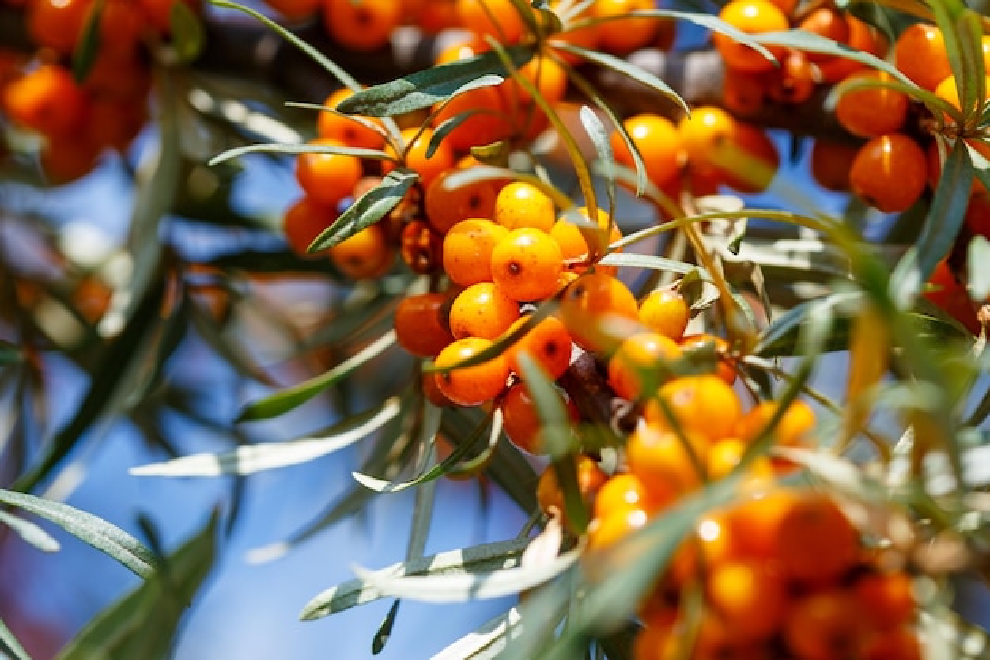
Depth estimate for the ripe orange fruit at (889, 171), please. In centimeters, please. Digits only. 17.9
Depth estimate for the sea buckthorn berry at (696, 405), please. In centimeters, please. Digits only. 14.2
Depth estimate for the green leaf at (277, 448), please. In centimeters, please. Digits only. 18.5
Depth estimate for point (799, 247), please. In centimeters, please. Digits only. 19.5
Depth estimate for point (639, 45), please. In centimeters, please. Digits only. 21.6
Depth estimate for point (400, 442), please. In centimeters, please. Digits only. 19.7
